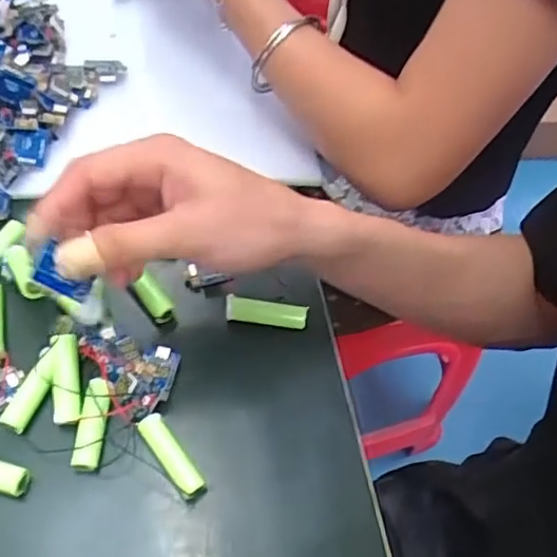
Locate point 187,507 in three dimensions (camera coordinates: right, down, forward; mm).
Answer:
(-49, 123, 319)

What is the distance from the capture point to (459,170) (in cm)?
43.0

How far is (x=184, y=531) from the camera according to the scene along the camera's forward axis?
0.312m

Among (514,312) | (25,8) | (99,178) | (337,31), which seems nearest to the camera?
(99,178)

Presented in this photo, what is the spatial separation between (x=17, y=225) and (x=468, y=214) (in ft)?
1.334

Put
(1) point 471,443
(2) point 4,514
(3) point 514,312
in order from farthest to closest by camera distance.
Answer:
(1) point 471,443, (3) point 514,312, (2) point 4,514

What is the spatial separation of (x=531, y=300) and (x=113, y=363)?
0.282m

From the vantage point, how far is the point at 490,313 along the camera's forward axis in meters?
0.403

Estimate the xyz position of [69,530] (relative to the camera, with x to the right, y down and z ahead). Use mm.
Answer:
(-110, 133, 311)

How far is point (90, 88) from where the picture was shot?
18.94 inches

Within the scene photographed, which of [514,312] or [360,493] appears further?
[514,312]

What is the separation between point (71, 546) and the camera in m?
0.307

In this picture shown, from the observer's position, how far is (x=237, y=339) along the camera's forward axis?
0.413 meters

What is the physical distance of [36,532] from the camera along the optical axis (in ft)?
1.020

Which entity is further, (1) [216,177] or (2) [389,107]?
(2) [389,107]

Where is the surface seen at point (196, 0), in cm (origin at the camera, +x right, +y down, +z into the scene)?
(-7.2, -24.4, 54.8)

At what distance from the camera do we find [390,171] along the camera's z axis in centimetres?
41.7

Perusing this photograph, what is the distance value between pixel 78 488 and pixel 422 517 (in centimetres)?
30.2

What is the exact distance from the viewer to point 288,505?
0.326 meters

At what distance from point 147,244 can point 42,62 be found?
0.944ft

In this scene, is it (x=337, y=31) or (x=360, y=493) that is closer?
(x=360, y=493)

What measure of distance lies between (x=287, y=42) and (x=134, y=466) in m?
0.291

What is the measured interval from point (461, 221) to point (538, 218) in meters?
0.166
